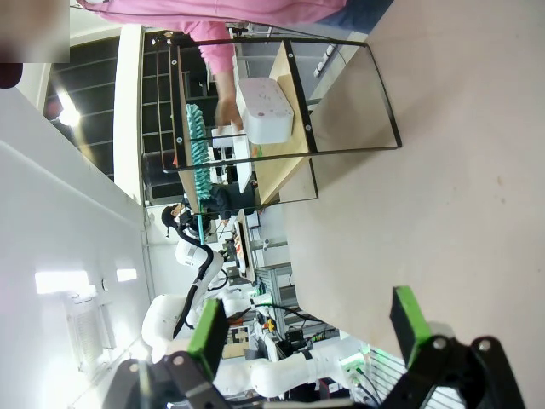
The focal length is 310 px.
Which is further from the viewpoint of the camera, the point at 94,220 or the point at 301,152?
the point at 94,220

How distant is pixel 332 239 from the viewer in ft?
2.54

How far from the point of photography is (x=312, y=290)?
1.00 metres

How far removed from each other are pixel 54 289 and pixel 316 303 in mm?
2429

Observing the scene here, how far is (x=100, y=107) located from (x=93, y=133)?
485 mm

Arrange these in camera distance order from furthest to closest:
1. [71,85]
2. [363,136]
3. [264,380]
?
1. [71,85]
2. [264,380]
3. [363,136]

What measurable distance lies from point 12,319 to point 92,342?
1.29 m

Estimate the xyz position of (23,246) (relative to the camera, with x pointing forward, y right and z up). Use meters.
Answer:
(1.871, -1.893, -0.254)

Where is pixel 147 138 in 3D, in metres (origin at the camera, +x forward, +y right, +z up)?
(5.176, -2.144, 1.351)

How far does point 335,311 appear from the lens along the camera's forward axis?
2.637ft

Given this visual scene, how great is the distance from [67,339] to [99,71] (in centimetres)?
464.7

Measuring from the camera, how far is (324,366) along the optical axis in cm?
93.1

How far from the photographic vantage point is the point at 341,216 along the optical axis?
0.71 meters

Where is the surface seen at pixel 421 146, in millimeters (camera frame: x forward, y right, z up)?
(405, 223, 97)

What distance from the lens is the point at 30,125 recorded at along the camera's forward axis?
80.87 inches

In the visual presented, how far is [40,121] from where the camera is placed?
2230mm

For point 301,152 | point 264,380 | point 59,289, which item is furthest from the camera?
point 59,289

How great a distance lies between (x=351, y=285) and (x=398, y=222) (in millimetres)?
252

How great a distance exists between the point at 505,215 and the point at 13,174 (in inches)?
107.09

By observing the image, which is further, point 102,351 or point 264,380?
point 102,351

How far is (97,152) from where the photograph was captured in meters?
4.64

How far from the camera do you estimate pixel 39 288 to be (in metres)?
1.99

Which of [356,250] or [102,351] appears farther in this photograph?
[102,351]
